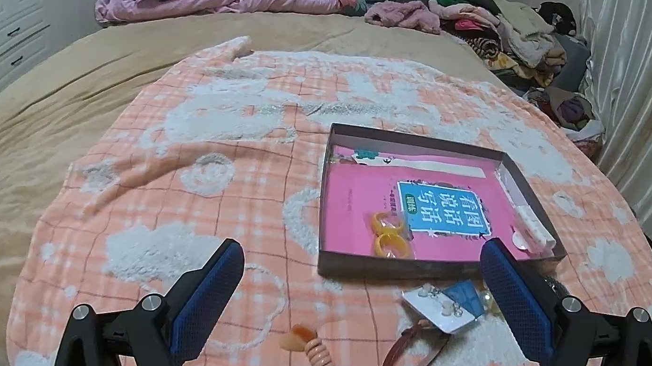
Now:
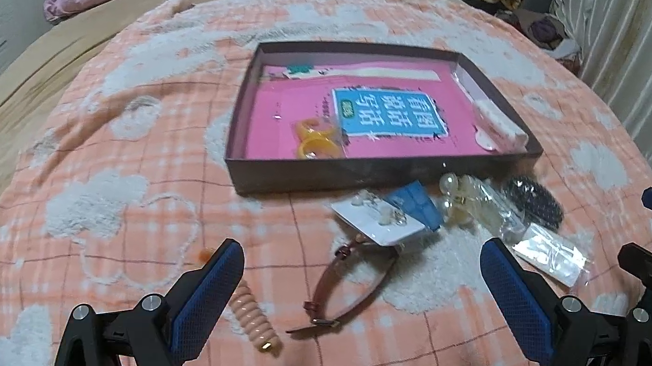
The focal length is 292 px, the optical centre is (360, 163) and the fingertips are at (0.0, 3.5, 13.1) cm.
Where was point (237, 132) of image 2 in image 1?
[323, 222]
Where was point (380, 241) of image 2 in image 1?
[445, 329]
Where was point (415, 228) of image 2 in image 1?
[468, 320]
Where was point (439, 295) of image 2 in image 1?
out of view
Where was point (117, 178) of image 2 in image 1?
[191, 235]
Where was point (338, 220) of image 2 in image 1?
[405, 306]
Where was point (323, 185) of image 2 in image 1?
[393, 275]
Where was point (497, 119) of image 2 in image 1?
[534, 225]
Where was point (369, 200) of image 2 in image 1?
[432, 292]
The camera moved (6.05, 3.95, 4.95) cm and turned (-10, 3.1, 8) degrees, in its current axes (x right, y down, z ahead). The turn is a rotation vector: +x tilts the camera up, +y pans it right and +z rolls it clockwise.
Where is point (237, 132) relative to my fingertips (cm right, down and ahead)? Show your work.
Match in image 1: (323, 222)
Lens distortion: too large to triangulate
Depth by eye ~ 24.2 cm
Right of the camera ~ -10.9 cm
Down from the camera ~ -2.8 cm
Offset = (right, down, depth) - fingertips = (-10.9, -2.8, 24.2) - (0.0, 3.5, 13.1) = (-10.9, -6.3, 11.1) cm
Between the fingers? no
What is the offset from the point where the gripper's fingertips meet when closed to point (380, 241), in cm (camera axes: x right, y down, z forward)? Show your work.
Match in image 1: (445, 329)
Lens distortion: too large to triangulate
Depth by eye ~ 17.7 cm
Right of the camera ~ 1.3 cm
Down from the camera ~ 4.9 cm
Offset = (right, down, depth) - fingertips = (1.3, 4.9, 17.7) - (0.0, 3.5, 13.1) = (1.3, 1.4, 4.6) cm
Between the fingers? no
